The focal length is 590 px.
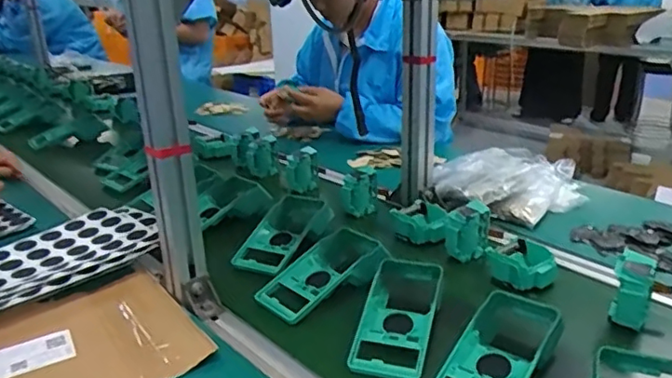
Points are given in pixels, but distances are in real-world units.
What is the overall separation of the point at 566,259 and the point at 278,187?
0.656 metres

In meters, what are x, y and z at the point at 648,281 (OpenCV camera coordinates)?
(0.363, 0.108, 0.690)

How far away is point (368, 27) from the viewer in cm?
145.2

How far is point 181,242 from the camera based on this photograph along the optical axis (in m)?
0.742

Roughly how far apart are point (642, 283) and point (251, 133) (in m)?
0.869

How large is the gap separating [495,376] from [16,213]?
86.3 centimetres

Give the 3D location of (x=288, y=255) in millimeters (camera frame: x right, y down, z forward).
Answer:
(-69, 98, 876)

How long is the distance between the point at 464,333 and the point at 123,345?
39.3 centimetres

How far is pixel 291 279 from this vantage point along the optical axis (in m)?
0.800

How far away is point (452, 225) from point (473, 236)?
45mm

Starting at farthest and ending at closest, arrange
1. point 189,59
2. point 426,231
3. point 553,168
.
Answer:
point 189,59 > point 553,168 > point 426,231

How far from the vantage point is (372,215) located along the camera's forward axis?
3.540ft

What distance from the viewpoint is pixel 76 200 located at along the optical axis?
1.324 m

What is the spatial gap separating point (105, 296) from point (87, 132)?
0.865 m

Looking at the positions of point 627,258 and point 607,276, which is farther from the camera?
point 607,276

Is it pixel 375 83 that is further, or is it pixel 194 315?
pixel 375 83

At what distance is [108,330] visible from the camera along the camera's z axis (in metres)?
0.717

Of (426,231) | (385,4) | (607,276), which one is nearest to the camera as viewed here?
(607,276)

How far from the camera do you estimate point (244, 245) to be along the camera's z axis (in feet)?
2.938

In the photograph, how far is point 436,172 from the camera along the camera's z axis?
3.518ft

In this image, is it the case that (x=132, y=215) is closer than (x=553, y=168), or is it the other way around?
(x=132, y=215)

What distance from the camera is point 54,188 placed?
1318 millimetres

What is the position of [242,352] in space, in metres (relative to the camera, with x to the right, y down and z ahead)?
(-0.103, 0.181, 0.656)
